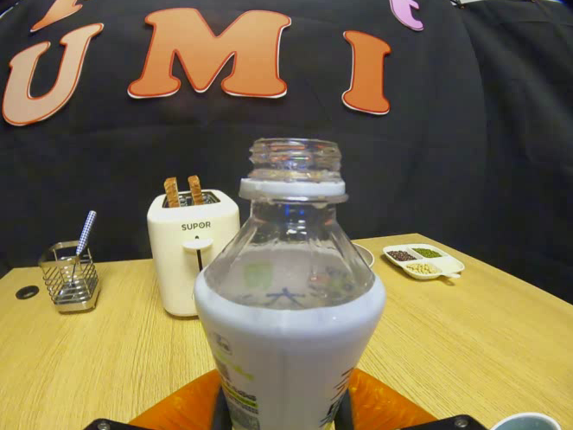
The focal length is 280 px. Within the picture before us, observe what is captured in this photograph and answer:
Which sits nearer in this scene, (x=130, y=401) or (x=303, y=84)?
(x=130, y=401)

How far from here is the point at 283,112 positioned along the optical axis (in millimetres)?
624

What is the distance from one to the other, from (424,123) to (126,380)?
3.345ft

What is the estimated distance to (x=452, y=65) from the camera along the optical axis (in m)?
0.816

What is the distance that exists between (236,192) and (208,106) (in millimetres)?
229

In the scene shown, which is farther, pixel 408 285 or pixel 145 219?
pixel 145 219

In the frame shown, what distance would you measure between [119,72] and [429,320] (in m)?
0.802

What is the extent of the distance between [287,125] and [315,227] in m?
0.602

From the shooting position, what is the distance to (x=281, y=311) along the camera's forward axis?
68 millimetres

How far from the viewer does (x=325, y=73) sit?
64.4 cm

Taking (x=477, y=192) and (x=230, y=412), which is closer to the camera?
(x=230, y=412)

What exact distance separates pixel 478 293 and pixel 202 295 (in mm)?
539

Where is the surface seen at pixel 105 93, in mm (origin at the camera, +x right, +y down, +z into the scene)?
(-382, -317, 468)

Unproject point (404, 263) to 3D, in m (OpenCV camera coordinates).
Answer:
(0.237, 0.106, 0.527)

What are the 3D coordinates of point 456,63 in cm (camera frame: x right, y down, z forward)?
(67.2, -73.0, 82.4)

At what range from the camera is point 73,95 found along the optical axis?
436mm

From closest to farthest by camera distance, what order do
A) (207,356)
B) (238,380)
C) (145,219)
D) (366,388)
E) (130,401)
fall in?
(238,380), (366,388), (130,401), (207,356), (145,219)

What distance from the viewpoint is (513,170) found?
87.6 cm

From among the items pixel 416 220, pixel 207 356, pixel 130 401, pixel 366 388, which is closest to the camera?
pixel 366 388

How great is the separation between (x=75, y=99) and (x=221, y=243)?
52.2 cm

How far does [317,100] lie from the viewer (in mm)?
652

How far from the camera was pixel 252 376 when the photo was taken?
72 mm

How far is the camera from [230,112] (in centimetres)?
57.7
